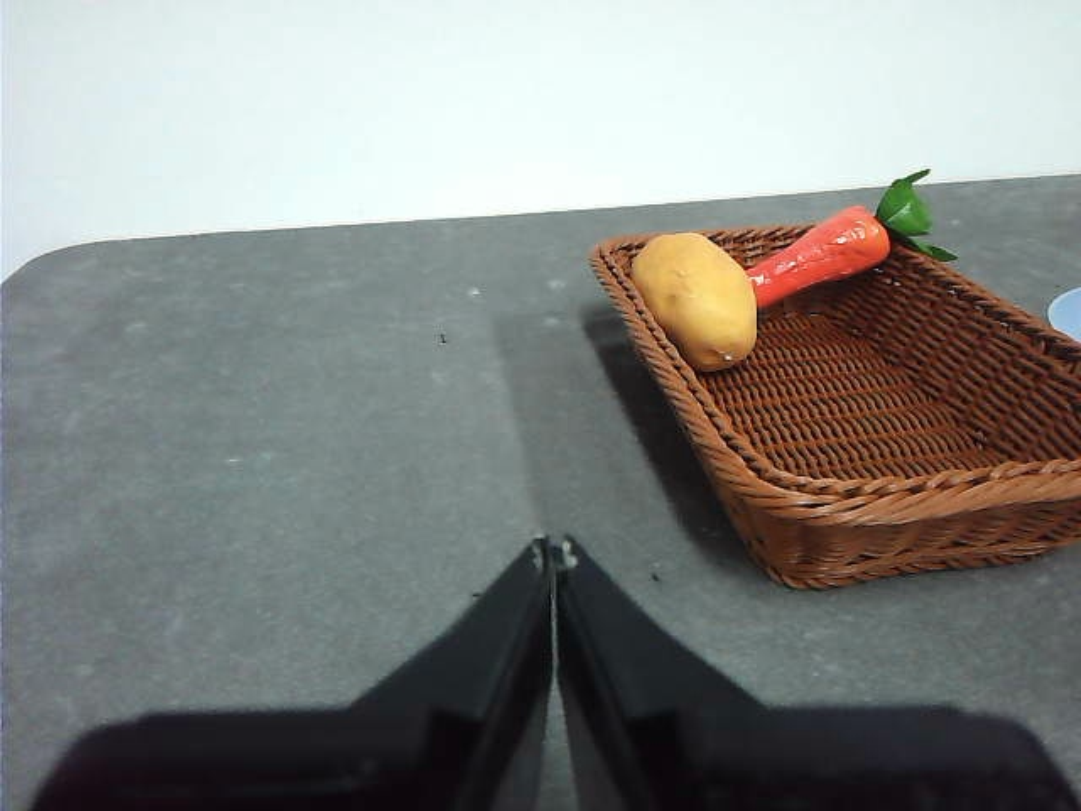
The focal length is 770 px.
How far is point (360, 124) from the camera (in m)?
0.688
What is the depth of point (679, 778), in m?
0.055
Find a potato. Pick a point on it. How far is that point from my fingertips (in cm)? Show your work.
Where the fingertips would meet: at (553, 561), depth: about 13.3 cm
Potato: at (696, 288), depth: about 40.6 cm
Ahead = object depth - fingertip depth = 40.6 - 13.3 = 27.3 cm
Right of the fingertips: about 7.6 cm
Down from the fingertips: about -9.0 cm
Distance = sqrt(ahead^2 + right^2 + down^2) = sqrt(27.3^2 + 7.6^2 + (-9.0)^2) = 29.7 cm
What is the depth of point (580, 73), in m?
0.705
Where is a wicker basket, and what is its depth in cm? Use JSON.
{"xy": [896, 429], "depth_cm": 38.6}
